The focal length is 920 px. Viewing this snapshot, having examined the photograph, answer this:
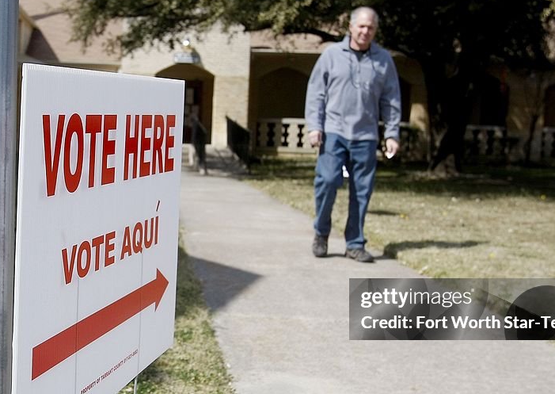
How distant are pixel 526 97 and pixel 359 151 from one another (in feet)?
81.2

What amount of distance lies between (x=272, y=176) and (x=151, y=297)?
57.6 feet

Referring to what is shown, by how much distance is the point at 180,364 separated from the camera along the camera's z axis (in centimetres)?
449

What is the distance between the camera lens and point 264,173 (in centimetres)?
2145

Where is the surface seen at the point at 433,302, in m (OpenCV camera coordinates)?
(1.04, 0.70, 6.14)

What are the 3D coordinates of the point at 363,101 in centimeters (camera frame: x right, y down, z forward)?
(68, -76, 740)

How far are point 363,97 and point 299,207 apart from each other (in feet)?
17.2

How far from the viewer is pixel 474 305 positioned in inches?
244

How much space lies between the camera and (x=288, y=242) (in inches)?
347

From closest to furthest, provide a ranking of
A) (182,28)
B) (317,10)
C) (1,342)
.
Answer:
1. (1,342)
2. (317,10)
3. (182,28)

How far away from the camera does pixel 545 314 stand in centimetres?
595

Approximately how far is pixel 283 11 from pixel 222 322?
9915 mm

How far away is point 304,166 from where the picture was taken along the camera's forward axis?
2493 cm

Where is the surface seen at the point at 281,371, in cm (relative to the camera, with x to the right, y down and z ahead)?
(2, 88, 462)

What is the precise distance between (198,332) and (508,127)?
89.9 ft

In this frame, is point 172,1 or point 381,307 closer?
point 381,307

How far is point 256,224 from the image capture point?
404 inches

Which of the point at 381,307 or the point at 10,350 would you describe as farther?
the point at 381,307

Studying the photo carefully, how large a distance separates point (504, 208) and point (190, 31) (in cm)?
1210

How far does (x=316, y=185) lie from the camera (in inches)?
304

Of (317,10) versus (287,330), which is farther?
(317,10)

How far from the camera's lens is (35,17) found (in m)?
31.6

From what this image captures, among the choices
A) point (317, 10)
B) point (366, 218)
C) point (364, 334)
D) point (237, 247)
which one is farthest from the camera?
point (317, 10)
